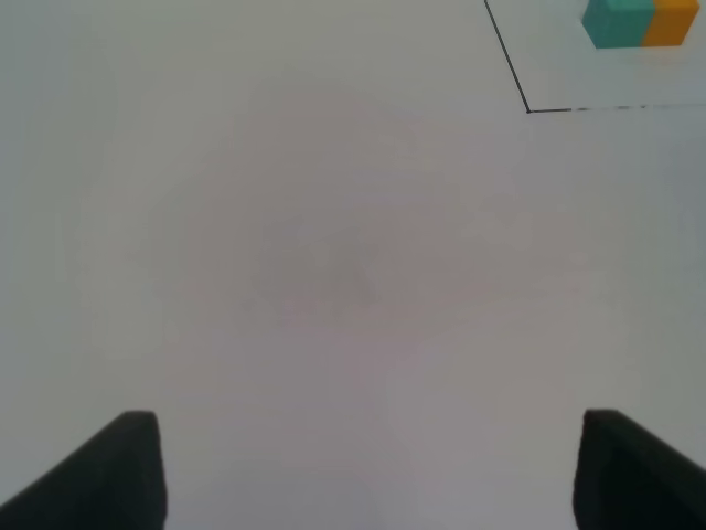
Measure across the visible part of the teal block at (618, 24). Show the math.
Real span ≈ 5.2 cm
Edges: (584, 24), (649, 24)
Span in pixels = 649 - 584 = 65 px
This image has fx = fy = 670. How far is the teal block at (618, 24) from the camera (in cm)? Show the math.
Distance = focal length · real span / span in pixels = 670 · 5.2 / 65 = 53.6 cm
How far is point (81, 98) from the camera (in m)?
0.494
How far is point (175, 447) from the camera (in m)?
0.341
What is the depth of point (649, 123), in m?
0.504
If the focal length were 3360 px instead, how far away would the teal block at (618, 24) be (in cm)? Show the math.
Distance = focal length · real span / span in pixels = 3360 · 5.2 / 65 = 268.8 cm
